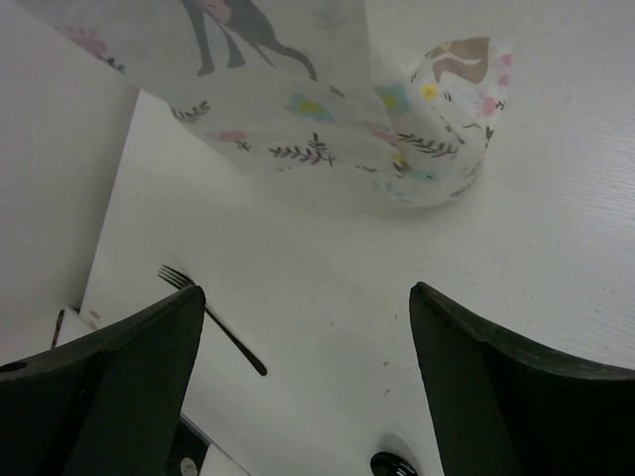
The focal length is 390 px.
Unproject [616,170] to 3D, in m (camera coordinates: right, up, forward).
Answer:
(0.224, 0.054, 0.293)

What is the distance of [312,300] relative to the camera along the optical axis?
16.84 inches

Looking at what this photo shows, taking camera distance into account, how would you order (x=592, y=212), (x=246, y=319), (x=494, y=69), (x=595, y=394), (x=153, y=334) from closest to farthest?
(x=595, y=394)
(x=153, y=334)
(x=592, y=212)
(x=494, y=69)
(x=246, y=319)

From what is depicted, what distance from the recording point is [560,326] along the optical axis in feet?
1.004

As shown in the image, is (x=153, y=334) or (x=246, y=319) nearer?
(x=153, y=334)

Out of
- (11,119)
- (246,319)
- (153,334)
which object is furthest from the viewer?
(11,119)

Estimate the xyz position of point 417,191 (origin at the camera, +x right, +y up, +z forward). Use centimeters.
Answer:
(7.4, 3.7, 29.5)

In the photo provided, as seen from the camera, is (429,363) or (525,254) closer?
(429,363)

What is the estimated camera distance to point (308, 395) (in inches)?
16.71

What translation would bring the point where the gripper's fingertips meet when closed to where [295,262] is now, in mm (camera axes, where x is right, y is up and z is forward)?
(-22, -5, 292)

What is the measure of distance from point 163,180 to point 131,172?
0.085 meters

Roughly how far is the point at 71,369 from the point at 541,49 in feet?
1.282

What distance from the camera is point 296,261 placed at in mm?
441

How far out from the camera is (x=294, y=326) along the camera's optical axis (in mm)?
439

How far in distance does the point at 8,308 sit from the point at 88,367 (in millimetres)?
709

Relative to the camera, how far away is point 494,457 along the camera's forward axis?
0.077 m

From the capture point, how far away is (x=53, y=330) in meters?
0.691

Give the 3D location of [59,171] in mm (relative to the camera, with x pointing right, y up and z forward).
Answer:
(-401, 108, 597)

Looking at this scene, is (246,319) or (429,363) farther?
(246,319)

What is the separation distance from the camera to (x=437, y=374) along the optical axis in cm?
11.4

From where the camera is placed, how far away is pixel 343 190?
1.358 feet

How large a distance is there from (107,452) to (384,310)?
321 millimetres

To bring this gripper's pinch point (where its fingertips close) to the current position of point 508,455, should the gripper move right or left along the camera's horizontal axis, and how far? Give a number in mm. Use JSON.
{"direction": "right", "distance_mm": 40}

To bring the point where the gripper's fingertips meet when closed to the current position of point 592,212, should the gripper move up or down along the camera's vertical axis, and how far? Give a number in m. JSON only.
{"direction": "up", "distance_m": 0.041}

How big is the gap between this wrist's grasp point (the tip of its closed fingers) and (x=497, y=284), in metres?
0.240

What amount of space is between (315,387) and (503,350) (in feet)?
1.203

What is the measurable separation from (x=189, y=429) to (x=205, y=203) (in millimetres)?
299
